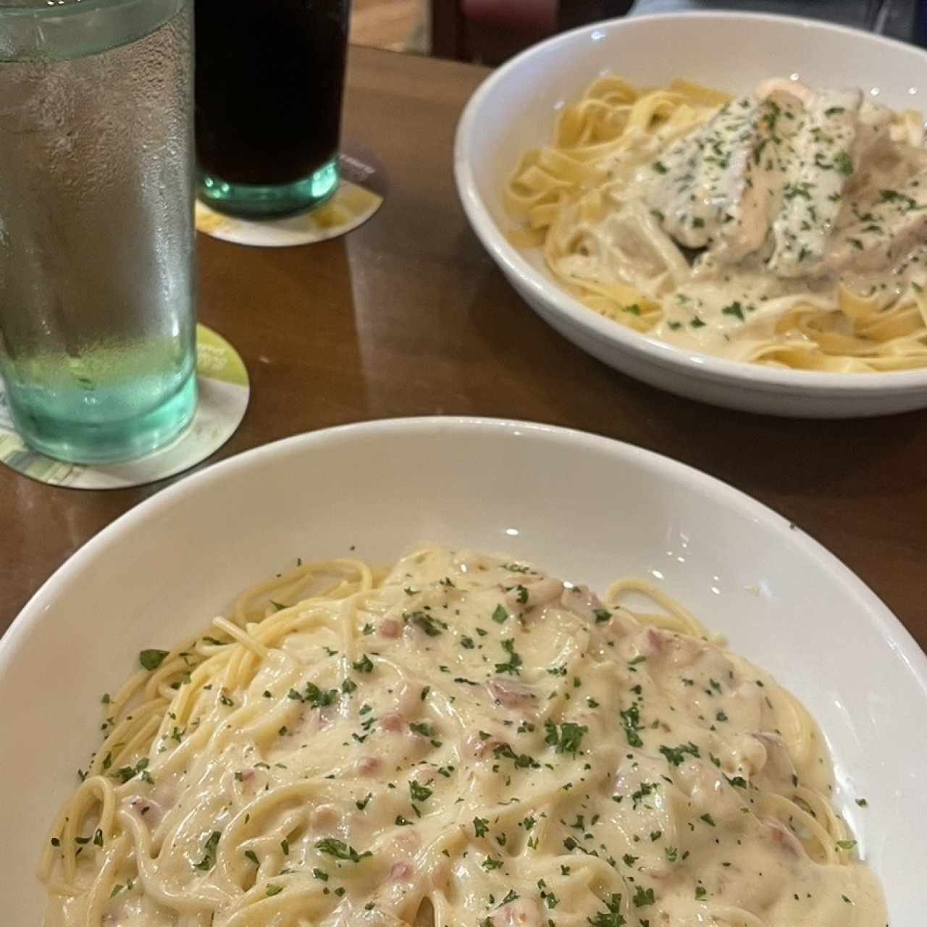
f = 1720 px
Work out how far the paper coaster seen at (314, 221) is from the camera's viewpoint. (in mm) Format: JSON -> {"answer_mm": 762}
Find the real distance, not the image one, between the grilled chicken slice seen at (815, 179) and the paper coaster seen at (314, 221). (in mm) Format: JSON -> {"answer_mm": 218}
How far off is the spot at pixel (471, 769) from whoever took this picture in mm? Format: JSON -> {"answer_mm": 536}
